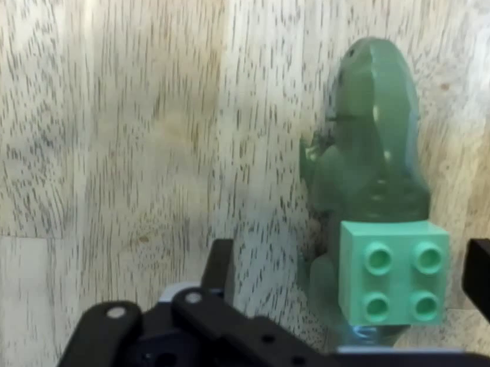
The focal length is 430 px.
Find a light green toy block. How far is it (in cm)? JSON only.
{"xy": [394, 257], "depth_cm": 13.8}
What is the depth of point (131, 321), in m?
0.103
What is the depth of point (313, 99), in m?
0.194
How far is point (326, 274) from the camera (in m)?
0.174
